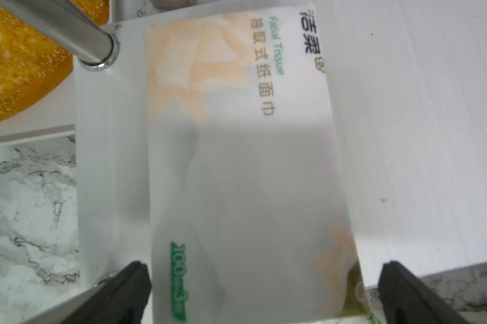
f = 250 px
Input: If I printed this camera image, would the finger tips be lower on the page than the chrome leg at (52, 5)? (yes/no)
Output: Yes.
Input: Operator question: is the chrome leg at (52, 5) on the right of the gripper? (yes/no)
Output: No.
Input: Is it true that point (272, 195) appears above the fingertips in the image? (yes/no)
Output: Yes.
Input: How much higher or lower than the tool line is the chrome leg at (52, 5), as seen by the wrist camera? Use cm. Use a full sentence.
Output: On the wrist cam picture, the chrome leg at (52, 5) is away from where the fingers aim, vertically, by 8.6 centimetres up.
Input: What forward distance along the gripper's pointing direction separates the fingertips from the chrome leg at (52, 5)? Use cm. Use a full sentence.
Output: The along-axis distance from the fingertips to the chrome leg at (52, 5) works out to 7.6 centimetres.
